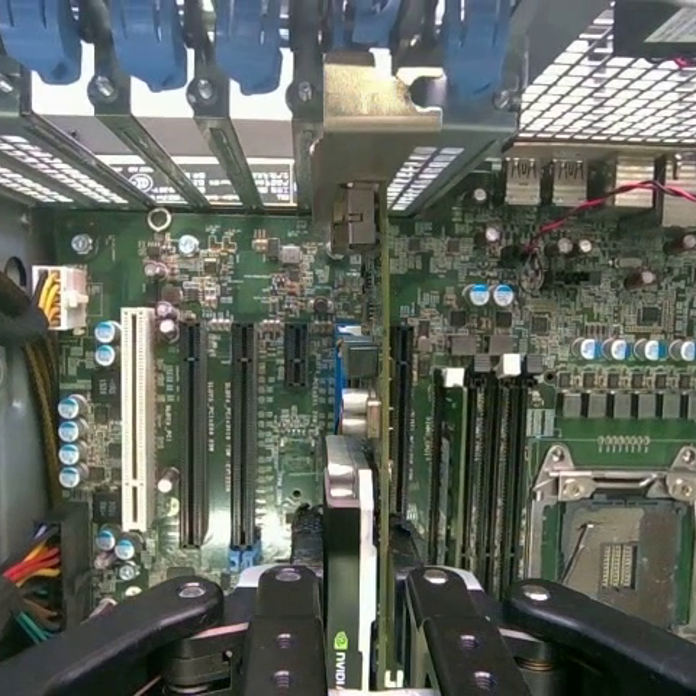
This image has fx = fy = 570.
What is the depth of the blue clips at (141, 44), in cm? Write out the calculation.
True span ≈ 1.3 cm
Edge pixels: (116, 49), (183, 38)
Apparent span = sqrt((183 - 116)^2 + (49 - 38)^2) = 68 px
Depth = focal length * true span / apparent span = 570 * 1.3 / 68 = 10.9 cm
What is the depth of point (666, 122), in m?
0.172
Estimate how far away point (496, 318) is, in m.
0.230
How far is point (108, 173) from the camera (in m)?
0.170
